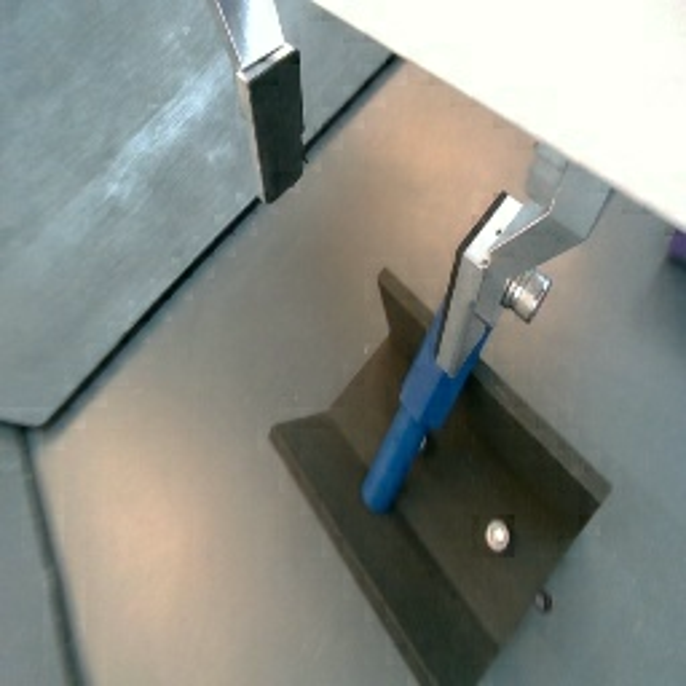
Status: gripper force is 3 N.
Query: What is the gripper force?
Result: 3 N
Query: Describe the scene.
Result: A metal gripper finger with a bolt on its side is next to a peg that extends over a dark, channel-shaped fixture. The fixture sits on a smooth grey surface, with large grey panels to the left. A bright white shape covers the upper right corner.
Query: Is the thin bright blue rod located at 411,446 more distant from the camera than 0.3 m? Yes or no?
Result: No
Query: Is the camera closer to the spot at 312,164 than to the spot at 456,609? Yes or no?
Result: No
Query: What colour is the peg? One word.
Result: Blue
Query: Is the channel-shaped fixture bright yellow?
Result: No, the channel-shaped fixture is dark grey-brown.
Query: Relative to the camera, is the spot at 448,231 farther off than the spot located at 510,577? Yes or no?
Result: Yes
